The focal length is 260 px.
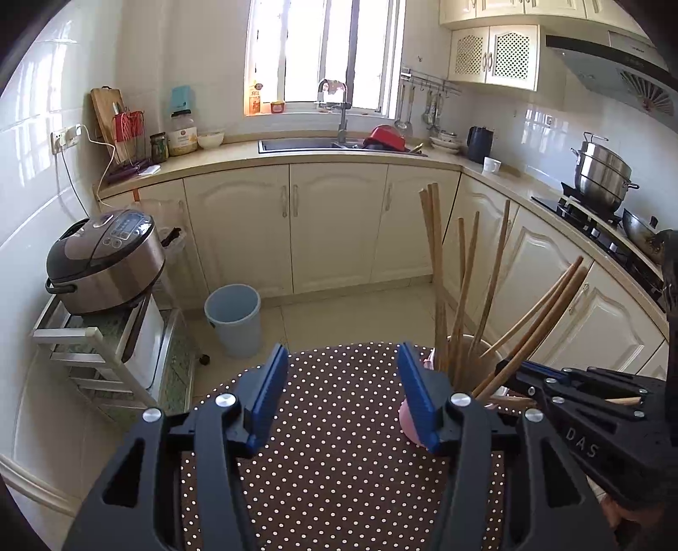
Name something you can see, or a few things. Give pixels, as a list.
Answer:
- blue bin (233, 320)
- silver rice cooker (104, 259)

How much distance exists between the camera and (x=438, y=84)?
1280 millimetres

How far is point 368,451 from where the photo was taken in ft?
0.76

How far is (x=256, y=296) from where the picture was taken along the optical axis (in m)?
1.04

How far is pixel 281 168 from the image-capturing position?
91.5cm

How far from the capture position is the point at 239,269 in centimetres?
113.4

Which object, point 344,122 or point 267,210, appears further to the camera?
point 344,122

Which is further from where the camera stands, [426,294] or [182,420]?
[426,294]

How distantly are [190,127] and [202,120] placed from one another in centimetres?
10.0

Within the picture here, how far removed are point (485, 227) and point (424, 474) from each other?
3.759ft

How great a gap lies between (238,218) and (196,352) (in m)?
0.59

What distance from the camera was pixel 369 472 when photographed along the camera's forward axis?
0.21m

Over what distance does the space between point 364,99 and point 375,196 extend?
85.9 centimetres

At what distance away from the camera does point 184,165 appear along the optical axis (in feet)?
2.71

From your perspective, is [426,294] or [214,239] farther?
[426,294]

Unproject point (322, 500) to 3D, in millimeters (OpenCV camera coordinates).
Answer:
(-18, 209, 186)

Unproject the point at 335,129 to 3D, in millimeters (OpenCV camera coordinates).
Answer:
(-31, -912, 1362)

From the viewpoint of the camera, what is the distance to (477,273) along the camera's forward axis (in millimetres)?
1179
